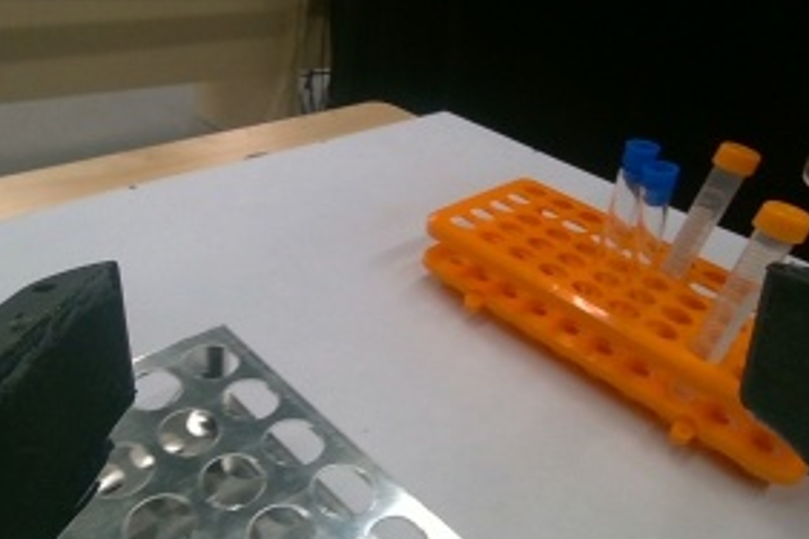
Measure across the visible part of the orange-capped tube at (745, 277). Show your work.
Physical size: about 8.2 cm
Endpoints: (695, 349), (794, 208)
Size in the image = sqrt((794 - 695)^2 + (349 - 208)^2) = 172 px
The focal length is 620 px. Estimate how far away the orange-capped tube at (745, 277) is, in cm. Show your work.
Depth = focal length * physical size / size in the image = 620 * 8.2 / 172 = 29.6 cm
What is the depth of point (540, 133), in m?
1.35
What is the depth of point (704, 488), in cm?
30.2
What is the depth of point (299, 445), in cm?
19.8
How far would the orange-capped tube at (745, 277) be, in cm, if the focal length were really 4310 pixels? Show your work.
Depth = focal length * physical size / size in the image = 4310 * 8.2 / 172 = 205.5 cm
